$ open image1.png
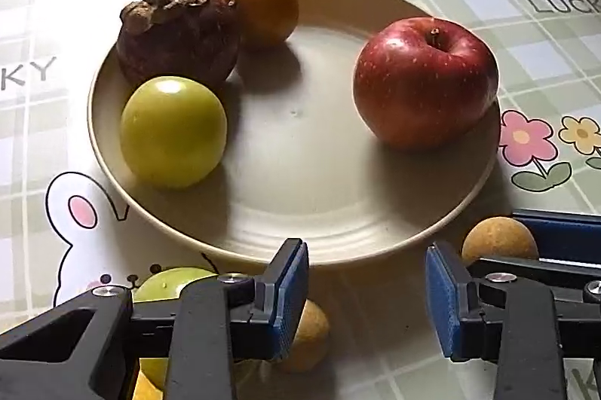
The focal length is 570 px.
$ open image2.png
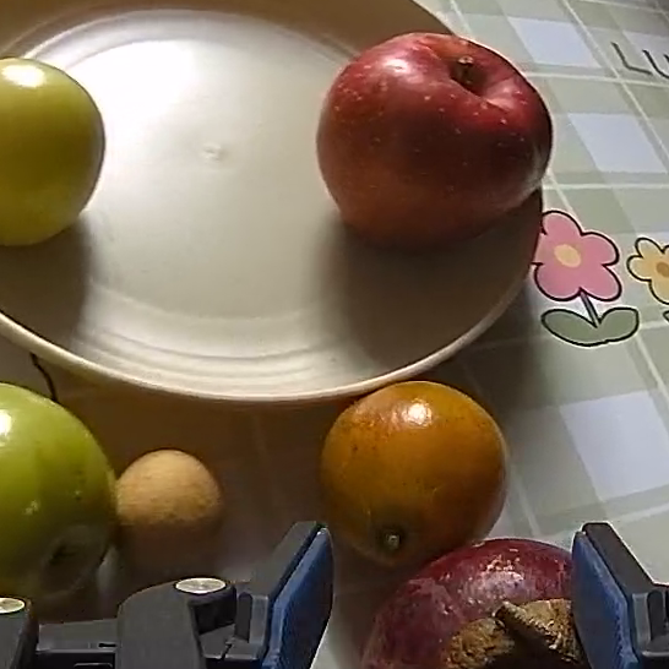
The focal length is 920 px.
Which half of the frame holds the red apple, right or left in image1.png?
right
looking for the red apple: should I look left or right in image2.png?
right
